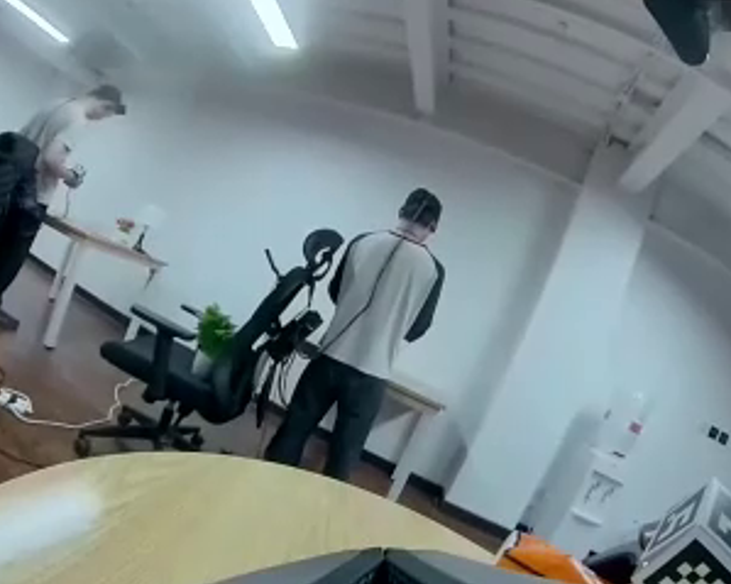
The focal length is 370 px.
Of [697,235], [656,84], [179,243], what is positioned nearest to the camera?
[656,84]

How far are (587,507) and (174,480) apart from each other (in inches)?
93.38

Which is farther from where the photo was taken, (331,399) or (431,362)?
(431,362)

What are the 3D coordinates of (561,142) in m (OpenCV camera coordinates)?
(1.427, -1.155, 2.523)

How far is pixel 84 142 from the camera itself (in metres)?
3.750

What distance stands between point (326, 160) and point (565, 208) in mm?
1861

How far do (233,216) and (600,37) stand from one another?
2865 mm

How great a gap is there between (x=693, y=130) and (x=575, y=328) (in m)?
1.355

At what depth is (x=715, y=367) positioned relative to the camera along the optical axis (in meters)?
2.024

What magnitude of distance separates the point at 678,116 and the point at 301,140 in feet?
8.615

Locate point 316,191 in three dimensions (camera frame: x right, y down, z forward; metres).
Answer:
(-0.386, -0.796, 2.933)

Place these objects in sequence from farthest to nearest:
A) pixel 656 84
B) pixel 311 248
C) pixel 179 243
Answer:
pixel 179 243
pixel 656 84
pixel 311 248

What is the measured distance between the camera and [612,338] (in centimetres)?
224.2

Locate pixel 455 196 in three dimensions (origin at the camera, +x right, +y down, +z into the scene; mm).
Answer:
(652, -710, 2673)

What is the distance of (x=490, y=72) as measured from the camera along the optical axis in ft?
7.973

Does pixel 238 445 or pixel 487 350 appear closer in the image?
pixel 238 445

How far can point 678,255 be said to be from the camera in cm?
222.4

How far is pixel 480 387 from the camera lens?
2418 millimetres

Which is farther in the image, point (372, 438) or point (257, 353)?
point (372, 438)

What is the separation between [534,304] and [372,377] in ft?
5.061

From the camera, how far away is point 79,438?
120.6 cm

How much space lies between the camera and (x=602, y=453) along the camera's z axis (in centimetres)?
180.9

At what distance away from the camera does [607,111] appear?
2.141 m
